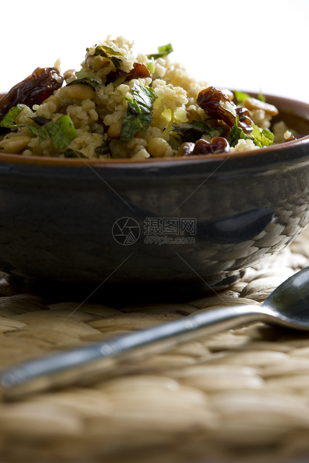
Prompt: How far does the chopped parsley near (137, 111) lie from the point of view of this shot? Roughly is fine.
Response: 10 inches.

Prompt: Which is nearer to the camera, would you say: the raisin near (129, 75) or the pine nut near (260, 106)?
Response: The raisin.

